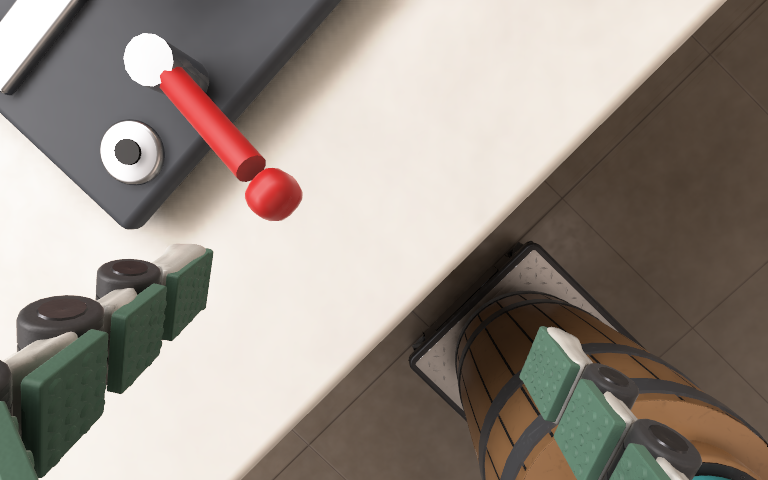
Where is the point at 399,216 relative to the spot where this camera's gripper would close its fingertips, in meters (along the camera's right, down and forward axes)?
(0.018, -0.049, 0.243)

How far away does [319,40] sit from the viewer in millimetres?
377

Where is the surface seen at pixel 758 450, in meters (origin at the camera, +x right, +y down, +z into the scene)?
(0.460, 0.259, 0.509)

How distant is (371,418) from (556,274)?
2.366 feet

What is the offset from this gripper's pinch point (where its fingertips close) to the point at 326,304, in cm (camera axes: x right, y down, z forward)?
(-5.3, 3.6, 25.6)

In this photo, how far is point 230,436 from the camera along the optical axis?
0.42 meters

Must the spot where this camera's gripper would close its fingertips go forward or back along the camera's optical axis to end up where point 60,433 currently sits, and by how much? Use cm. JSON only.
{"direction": "back", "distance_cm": 6.8}

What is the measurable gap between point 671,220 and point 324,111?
1.21 m

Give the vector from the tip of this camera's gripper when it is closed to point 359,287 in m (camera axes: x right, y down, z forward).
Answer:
(-0.020, 0.019, 0.253)

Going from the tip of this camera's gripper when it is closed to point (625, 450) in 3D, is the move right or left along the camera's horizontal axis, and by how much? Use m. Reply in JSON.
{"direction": "right", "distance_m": 0.060}

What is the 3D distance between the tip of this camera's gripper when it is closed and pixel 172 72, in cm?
24.9

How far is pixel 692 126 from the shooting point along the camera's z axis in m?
1.17

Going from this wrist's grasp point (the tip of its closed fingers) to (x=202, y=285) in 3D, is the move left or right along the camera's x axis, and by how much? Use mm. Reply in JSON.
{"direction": "left", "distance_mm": 56}

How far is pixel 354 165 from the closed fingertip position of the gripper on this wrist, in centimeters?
26.0

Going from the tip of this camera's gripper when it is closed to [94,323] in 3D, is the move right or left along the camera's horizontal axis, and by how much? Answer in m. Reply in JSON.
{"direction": "left", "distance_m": 0.059}

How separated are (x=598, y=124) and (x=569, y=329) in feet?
1.54

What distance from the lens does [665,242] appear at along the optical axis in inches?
47.56

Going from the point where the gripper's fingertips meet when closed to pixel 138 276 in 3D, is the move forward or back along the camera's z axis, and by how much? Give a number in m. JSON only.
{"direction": "back", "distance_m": 0.038}

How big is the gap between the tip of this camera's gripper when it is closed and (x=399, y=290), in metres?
0.25

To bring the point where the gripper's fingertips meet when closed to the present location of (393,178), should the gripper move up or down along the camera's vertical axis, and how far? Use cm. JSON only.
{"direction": "up", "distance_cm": 8.4}
